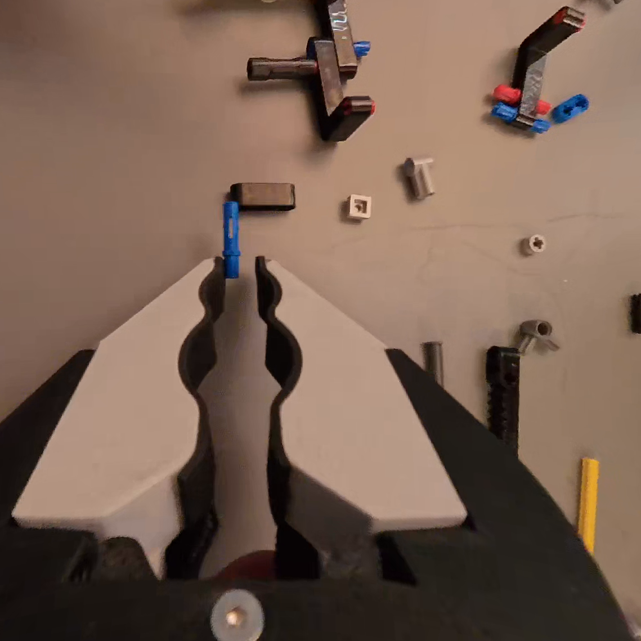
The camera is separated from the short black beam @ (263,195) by 0.15 metres.
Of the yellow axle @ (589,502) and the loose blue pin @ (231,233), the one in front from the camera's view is the loose blue pin.
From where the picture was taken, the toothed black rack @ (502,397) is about 0.18 metres away.
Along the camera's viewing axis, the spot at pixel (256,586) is 0.05 metres out.
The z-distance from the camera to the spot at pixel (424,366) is 0.18 metres.
